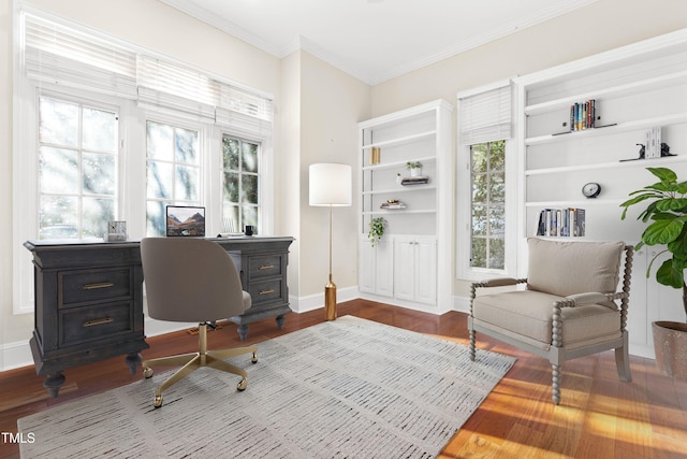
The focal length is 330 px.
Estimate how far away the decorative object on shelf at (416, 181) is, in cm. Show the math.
Opposite edges: (400, 182), (429, 180)
Actual size ~ 35.9 cm
Size in pixels = sqrt((429 - 400)**2 + (182 - 180)**2) = 29 px
Depth = focal length * actual size / size in pixels = 330 * 35.9 / 29 = 408.5 cm
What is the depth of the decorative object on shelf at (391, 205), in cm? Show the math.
Opposite edges: (379, 206), (406, 206)
Actual size ~ 35.3 cm
Size in pixels = 406 - 379 = 27 px
Depth = focal length * actual size / size in pixels = 330 * 35.3 / 27 = 431.4 cm
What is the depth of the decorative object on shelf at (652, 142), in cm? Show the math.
Opposite edges: (652, 127), (652, 158)
Actual size ~ 24.8 cm
Size in pixels = 158 - 127 = 31 px
Depth = focal length * actual size / size in pixels = 330 * 24.8 / 31 = 264.0 cm
